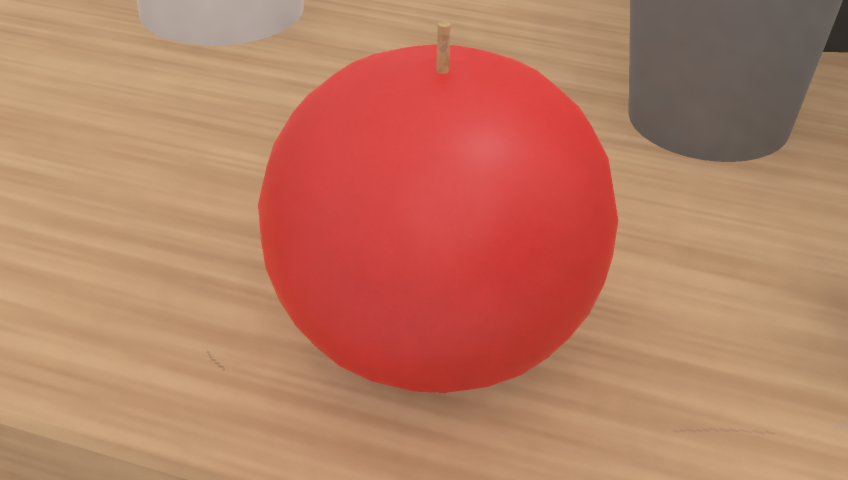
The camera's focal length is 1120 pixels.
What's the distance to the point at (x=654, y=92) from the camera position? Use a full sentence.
The point at (x=654, y=92) has a depth from the camera of 33.2 cm.

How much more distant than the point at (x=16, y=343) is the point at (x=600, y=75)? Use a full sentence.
The depth offset of the point at (x=600, y=75) relative to the point at (x=16, y=343) is 11.4 cm.

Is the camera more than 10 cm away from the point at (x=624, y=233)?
Yes.

